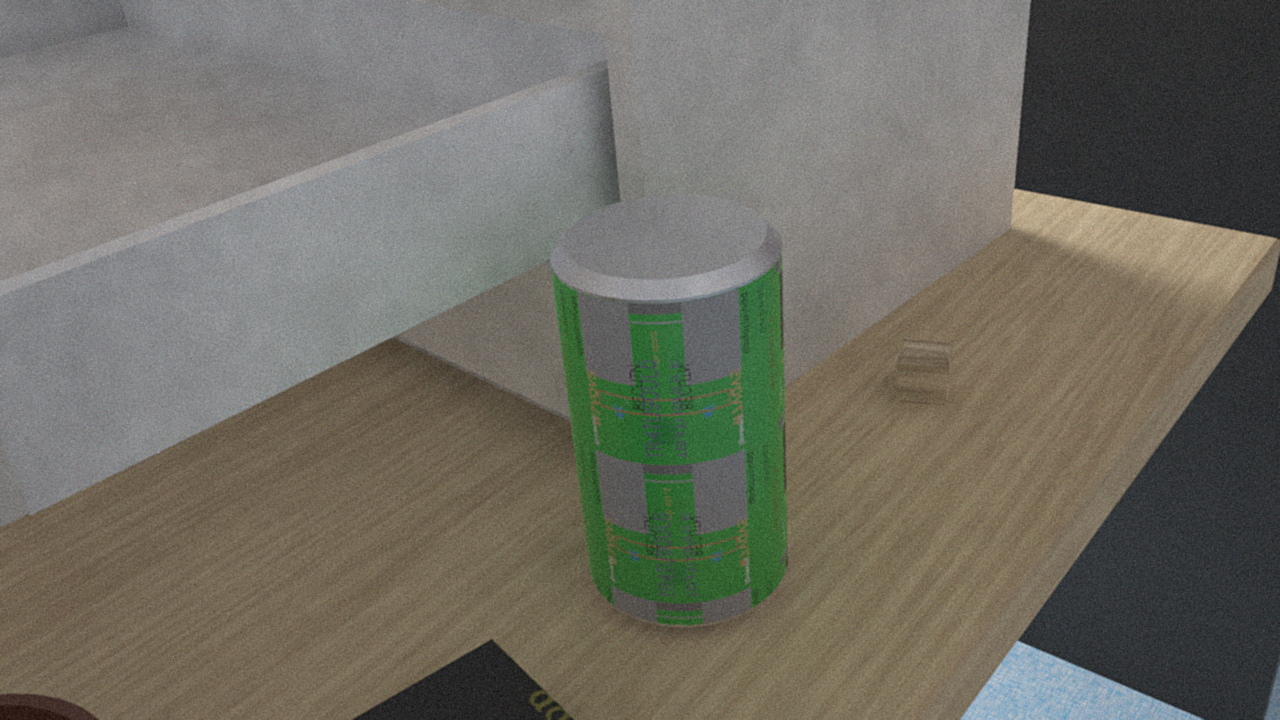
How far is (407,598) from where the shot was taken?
1.275 feet

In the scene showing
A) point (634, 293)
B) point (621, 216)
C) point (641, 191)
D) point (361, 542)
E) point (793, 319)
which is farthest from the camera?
point (793, 319)

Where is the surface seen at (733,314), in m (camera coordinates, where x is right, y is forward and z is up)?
(0.025, 0.311, 0.012)

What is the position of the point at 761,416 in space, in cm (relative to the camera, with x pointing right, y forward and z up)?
(3.5, 33.4, -1.6)

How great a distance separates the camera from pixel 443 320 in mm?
487

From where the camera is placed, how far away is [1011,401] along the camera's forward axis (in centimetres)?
46.2

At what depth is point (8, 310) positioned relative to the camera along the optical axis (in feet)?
0.876

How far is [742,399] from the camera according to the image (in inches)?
12.81

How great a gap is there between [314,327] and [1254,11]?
76.8 centimetres

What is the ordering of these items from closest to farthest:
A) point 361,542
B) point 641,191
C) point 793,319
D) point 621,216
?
1. point 621,216
2. point 641,191
3. point 361,542
4. point 793,319

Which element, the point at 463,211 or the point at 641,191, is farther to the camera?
the point at 641,191

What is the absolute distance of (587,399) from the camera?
1.090ft

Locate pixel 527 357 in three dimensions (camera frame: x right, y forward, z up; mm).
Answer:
(-44, 454, 1)

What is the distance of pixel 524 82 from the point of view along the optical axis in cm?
48.9

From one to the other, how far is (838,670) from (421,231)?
18.0cm

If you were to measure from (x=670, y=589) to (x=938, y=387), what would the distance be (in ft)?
0.532

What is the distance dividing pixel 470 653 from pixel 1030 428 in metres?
0.237

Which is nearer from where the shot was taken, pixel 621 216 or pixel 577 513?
pixel 621 216

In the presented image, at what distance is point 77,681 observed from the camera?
367mm

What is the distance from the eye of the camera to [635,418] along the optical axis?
0.324 metres

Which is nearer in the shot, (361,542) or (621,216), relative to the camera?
(621,216)

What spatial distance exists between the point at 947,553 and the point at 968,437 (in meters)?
0.070

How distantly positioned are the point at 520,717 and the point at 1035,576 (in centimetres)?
18.2
